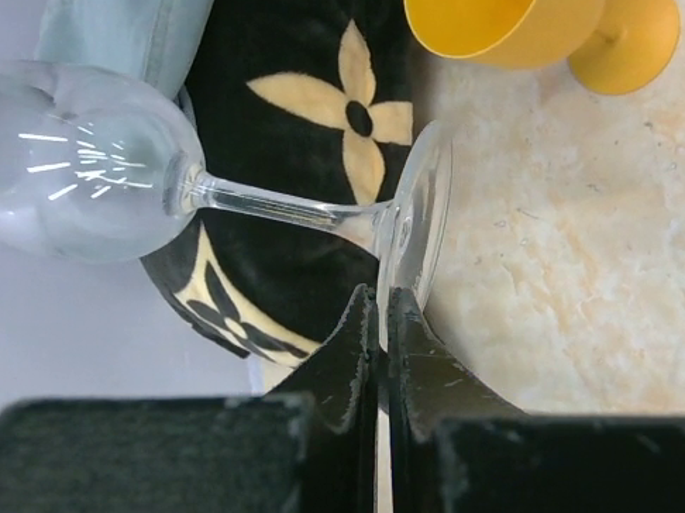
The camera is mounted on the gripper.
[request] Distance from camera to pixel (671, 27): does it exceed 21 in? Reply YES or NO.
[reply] NO
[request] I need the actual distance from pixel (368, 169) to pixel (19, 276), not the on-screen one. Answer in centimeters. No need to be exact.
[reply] 40 cm or so.
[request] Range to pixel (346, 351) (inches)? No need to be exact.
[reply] Roughly 4 in.
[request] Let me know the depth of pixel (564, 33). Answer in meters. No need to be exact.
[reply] It's 0.25 m away.
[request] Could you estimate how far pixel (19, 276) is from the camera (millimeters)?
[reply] 589 mm.
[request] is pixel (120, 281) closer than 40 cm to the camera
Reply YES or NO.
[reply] NO
